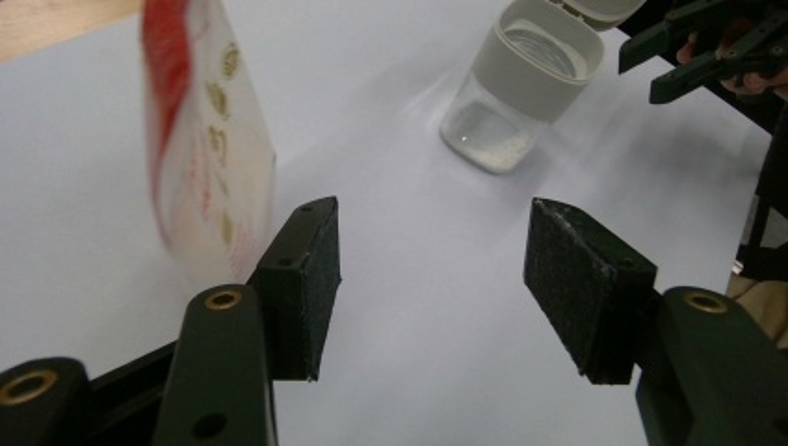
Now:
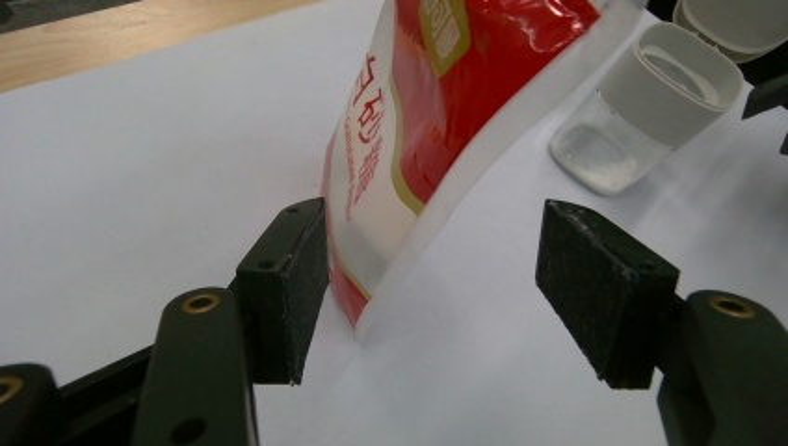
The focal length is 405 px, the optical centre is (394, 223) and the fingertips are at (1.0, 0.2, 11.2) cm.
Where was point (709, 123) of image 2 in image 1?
[577, 95]
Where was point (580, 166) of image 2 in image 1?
[471, 147]
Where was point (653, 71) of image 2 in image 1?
[520, 54]
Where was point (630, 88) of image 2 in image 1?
[501, 71]
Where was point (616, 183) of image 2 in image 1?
[506, 160]
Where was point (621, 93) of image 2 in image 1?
[494, 78]
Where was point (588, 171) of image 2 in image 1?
[478, 152]
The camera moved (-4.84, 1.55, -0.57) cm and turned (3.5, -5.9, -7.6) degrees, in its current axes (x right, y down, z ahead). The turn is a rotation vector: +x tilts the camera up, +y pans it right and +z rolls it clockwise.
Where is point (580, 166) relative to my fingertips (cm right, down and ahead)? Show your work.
Match in image 1: (471, 147)
Lens distortion: small
With the camera's turn undone = (471, 147) rotated by (-3.5, 5.9, 7.6) degrees = (522, 184)
Disparity in x = 522 - 580 = -58 px
Pixels from centre = 522 - 394 = 128 px
Depth = (focal length * move right - pixels from centre * move ahead) / disparity = (405 * (-4.84) - 128 * (-0.57)) / (-58) = (-1960.2 - (-72.96)) / (-58) = -1887.24 / (-58) = 32.5 cm
Right of the camera = (x - centre x) * depth / focal length = (580 - 394) * 32.5 / 405 = 14.9 cm
Down from the camera = (y - centre y) * depth / focal length = (166 - 223) * 32.5 / 405 = -4.6 cm
Offset = (right, down, depth) - fingertips = (14.9, -4.6, 32.5) - (1.0, 0.2, 11.2) = (13.9, -4.8, 21.3) cm
Would the fingertips close on that exact spot? no
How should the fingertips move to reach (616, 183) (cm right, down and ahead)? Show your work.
Match in image 1: (506, 160)
Lens distortion: small
With the camera's turn undone = (506, 160) rotated by (-3.5, 5.9, 7.6) degrees = (557, 202)
Disparity in x = 557 - 616 = -59 px
Pixels from centre = 557 - 394 = 163 px
Depth = (focal length * move right - pixels from centre * move ahead) / disparity = (405 * (-4.84) - 163 * (-0.57)) / (-59) = (-1960.2 - (-92.91)) / (-59) = -1867.29 / (-59) = 31.6 cm
Right of the camera = (x - centre x) * depth / focal length = (616 - 394) * 31.6 / 405 = 17.3 cm
Down from the camera = (y - centre y) * depth / focal length = (183 - 223) * 31.6 / 405 = -3.1 cm
Offset = (right, down, depth) - fingertips = (17.3, -3.1, 31.6) - (1.0, 0.2, 11.2) = (16.3, -3.3, 20.4) cm
Would the fingertips close on that exact spot? no
